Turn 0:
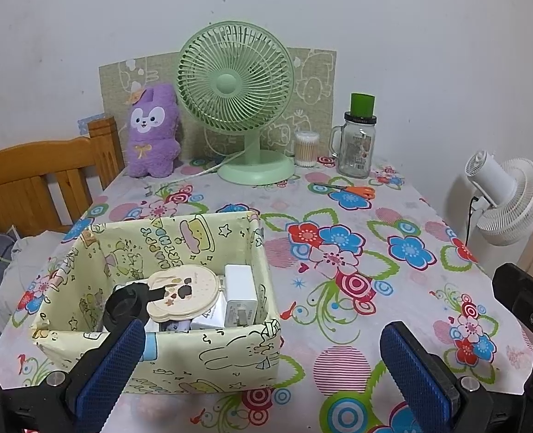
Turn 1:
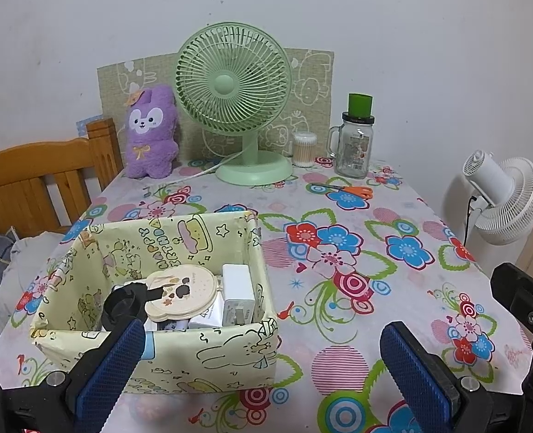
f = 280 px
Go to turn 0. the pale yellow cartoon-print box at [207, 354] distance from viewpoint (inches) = 7
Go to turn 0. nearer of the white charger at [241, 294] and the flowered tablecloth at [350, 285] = white charger
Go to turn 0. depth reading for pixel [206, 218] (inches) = 11
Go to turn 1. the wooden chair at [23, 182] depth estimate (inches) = 26
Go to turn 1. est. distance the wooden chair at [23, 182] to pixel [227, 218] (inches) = 33
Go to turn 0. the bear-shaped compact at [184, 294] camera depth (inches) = 10
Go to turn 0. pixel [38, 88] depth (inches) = 22
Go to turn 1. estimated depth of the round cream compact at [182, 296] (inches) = 10
